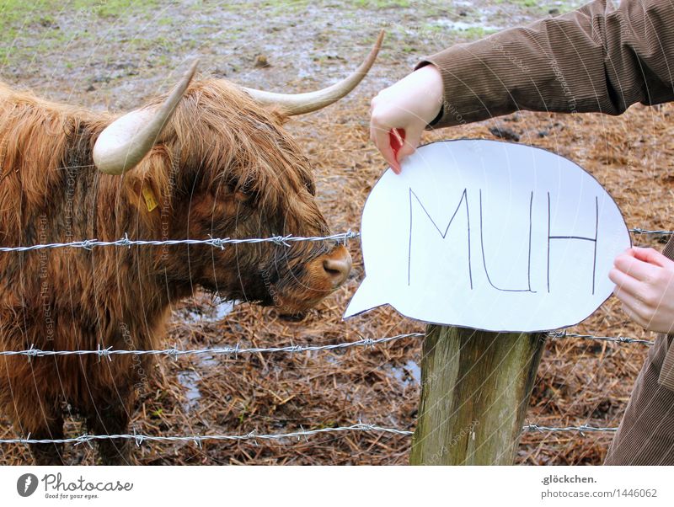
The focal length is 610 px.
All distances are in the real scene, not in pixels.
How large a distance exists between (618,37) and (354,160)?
3828 millimetres

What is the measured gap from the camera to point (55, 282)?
2799 millimetres

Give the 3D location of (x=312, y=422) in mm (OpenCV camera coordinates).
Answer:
(-158, 1076, 3887)

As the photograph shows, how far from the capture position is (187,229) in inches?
109

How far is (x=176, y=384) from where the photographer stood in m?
4.18

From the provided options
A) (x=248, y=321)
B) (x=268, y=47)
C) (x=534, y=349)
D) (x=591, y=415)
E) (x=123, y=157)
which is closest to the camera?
(x=534, y=349)

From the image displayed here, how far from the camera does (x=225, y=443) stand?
378 centimetres

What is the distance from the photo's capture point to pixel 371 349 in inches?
172

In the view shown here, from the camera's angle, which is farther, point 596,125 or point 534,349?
point 596,125

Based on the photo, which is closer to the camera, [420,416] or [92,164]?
[420,416]

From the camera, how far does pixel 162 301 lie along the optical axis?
3086 mm

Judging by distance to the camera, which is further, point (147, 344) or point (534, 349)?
point (147, 344)

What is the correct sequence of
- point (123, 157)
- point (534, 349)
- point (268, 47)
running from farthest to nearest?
point (268, 47)
point (123, 157)
point (534, 349)

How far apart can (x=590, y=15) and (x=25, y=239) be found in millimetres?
2442

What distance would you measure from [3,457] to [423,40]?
4.74m

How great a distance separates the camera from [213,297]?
317 centimetres

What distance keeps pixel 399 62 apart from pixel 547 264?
4429 millimetres

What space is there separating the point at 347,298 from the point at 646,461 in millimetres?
2954

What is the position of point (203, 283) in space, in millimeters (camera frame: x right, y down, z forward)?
(-643, 144, 2938)

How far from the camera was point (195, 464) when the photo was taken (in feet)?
12.0

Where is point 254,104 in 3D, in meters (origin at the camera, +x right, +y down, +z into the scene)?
(-0.39, -0.71, 2.90)

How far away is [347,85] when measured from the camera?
269cm

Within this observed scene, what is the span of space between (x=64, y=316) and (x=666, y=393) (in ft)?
8.22
